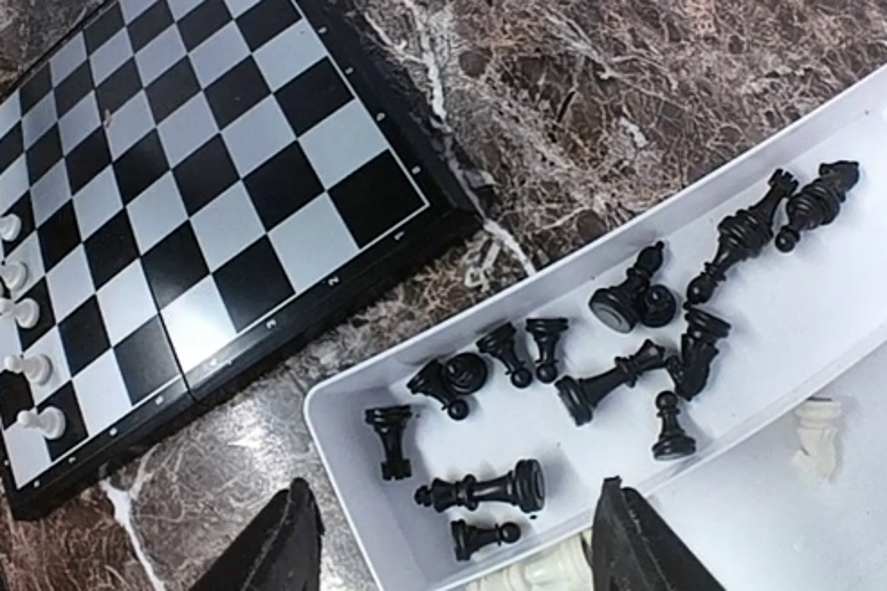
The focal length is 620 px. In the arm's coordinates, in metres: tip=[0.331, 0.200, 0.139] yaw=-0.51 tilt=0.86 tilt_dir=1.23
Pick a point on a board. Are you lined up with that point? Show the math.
Board: at (215, 170)
Where the gripper would land if lowered vertically: (523, 484)
Error right in the image ~ -0.136 m
Error up in the image ~ 0.133 m
Image right, in the arm's axes = (cos(yaw), sin(yaw)) = (cos(-0.51), sin(-0.51)) = (0.873, -0.488)
Image up, in the arm's axes = (-sin(yaw), cos(yaw)) = (0.488, 0.873)
Move = error right * image right + error up * image up = -0.136 * (0.873, -0.488) + 0.133 * (0.488, 0.873) = (-0.054, 0.182) m
Goal = tip + move = (0.331, 0.200) + (-0.054, 0.182) = (0.277, 0.382) m
Distance to move = sqrt((-0.054)**2 + 0.182**2) = 0.190 m
Lined up (within 0.02 m)? 0.190 >= 0.02, so no
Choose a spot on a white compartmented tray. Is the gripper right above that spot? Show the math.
White compartmented tray: at (869, 285)
Where the gripper would land if lowered vertically: (523, 484)
Error right in the image ~ 0.138 m
Error up in the image ~ 0.060 m
Image right, in the arm's axes = (cos(yaw), sin(yaw)) = (cos(-0.51), sin(-0.51)) = (0.873, -0.488)
Image up, in the arm's axes = (-sin(yaw), cos(yaw)) = (0.488, 0.873)
Move = error right * image right + error up * image up = 0.138 * (0.873, -0.488) + 0.060 * (0.488, 0.873) = (0.150, -0.015) m
Goal = tip + move = (0.331, 0.200) + (0.150, -0.015) = (0.481, 0.185) m
Distance to move = sqrt(0.150**2 + (-0.015)**2) = 0.151 m
Lined up (within 0.02 m)? 0.151 >= 0.02, so no
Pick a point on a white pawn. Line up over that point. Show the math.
White pawn: at (24, 312)
Where the gripper would land if lowered vertically: (523, 484)
Error right in the image ~ -0.251 m
Error up in the image ~ 0.064 m
Image right, in the arm's axes = (cos(yaw), sin(yaw)) = (cos(-0.51), sin(-0.51)) = (0.873, -0.488)
Image up, in the arm's axes = (-sin(yaw), cos(yaw)) = (0.488, 0.873)
Move = error right * image right + error up * image up = -0.251 * (0.873, -0.488) + 0.064 * (0.488, 0.873) = (-0.188, 0.178) m
Goal = tip + move = (0.331, 0.200) + (-0.188, 0.178) = (0.143, 0.378) m
Distance to move = sqrt((-0.188)**2 + 0.178**2) = 0.259 m
Lined up to begin with (within 0.02 m)? 0.259 >= 0.02, so no
